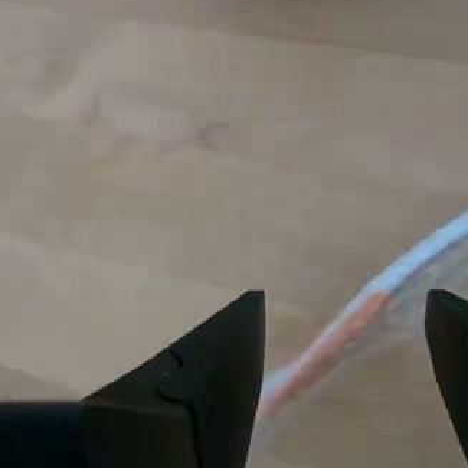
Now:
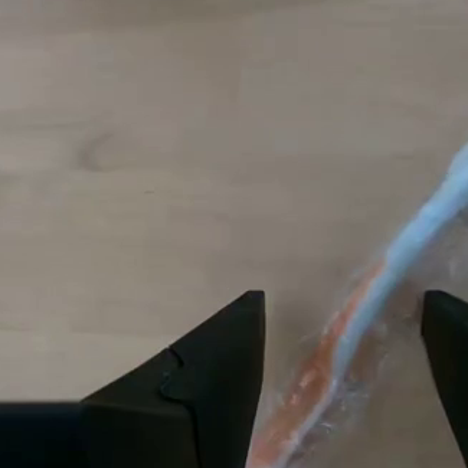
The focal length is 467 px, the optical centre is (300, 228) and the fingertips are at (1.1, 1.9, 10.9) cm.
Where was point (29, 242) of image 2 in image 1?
[146, 195]
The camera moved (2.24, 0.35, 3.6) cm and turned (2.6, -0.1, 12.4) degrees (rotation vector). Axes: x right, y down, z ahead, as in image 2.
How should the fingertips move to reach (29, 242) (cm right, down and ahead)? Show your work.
Match in image 1: (146, 195)
Lens distortion: small
Corrected for the turn = (146, 195) rotated by (-2.6, 0.1, -12.4) degrees = (146, 250)
Parallax in x = 146 - 29 = 117 px
Pixels from centre = 146 - 300 = -154 px
Depth = (focal length × move right - pixels from centre × move ahead) / parallax = (467 × 2.24 - (-154) × 3.6) / 117 = (1046.08 - (-554.4)) / 117 = 1600.48 / 117 = 13.7 cm
Right of the camera = (x - centre x) × depth / focal length = (29 - 300) × 13.7 / 467 = -8.0 cm
Down from the camera = (y - centre y) × depth / focal length = (242 - 228) × 13.7 / 467 = 0.4 cm
Offset = (right, down, depth) - fingertips = (-8.0, 0.4, 13.7) - (1.1, 1.9, 10.9) = (-9.1, -1.5, 2.8) cm
Between the fingers? no
